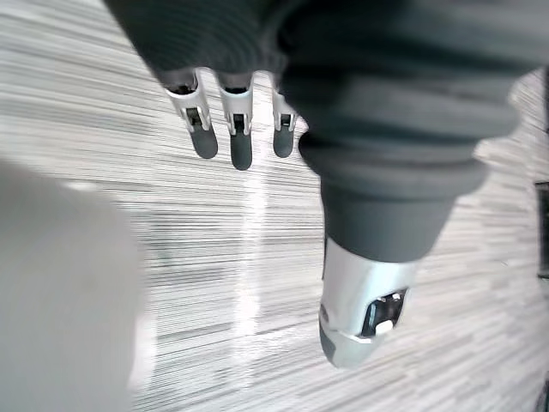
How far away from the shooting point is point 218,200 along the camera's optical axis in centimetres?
55.6

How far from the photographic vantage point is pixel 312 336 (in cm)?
64.9

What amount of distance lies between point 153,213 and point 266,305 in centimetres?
31.3

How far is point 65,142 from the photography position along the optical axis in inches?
16.91

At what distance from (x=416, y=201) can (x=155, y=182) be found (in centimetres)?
51.2

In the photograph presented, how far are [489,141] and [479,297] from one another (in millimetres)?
666

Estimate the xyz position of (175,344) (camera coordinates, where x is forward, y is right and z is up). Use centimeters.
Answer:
(49.7, -20.2, -25.2)

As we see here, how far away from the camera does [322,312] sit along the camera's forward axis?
9.4 cm

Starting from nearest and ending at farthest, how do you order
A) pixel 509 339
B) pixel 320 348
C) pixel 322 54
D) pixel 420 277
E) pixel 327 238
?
pixel 322 54, pixel 327 238, pixel 320 348, pixel 420 277, pixel 509 339

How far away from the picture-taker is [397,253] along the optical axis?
7.2 cm

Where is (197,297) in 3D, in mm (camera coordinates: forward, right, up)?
(523, -168, -170)

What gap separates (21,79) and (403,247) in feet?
1.96

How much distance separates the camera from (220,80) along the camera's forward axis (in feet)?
0.35

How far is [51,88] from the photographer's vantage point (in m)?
0.42

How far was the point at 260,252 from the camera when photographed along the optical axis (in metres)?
0.59

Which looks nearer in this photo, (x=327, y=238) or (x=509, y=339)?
(x=327, y=238)

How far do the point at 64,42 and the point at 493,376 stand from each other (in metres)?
1.69

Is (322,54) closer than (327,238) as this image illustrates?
Yes

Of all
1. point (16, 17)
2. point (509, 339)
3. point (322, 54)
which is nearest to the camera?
point (322, 54)

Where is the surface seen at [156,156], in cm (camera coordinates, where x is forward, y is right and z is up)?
(49.8, -23.8, 10.7)

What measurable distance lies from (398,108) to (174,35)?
0.196 ft

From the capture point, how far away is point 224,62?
0.258 ft

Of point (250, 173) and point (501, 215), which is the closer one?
point (250, 173)
